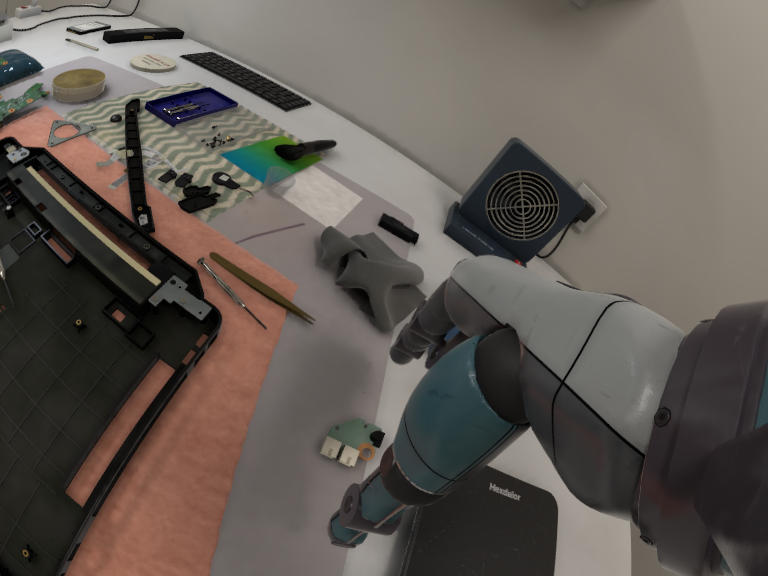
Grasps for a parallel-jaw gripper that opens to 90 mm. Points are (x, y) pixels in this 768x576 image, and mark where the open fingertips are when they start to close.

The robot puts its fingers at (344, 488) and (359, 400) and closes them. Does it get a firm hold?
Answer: Yes

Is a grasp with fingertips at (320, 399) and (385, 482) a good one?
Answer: No

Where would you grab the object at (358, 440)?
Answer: [[337, 490], [365, 399]]

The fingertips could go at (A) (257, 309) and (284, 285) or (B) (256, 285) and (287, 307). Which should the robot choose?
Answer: A

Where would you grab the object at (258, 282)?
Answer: [[261, 307], [281, 285]]

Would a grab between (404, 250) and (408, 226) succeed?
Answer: Yes

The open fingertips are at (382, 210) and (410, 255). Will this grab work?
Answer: Yes

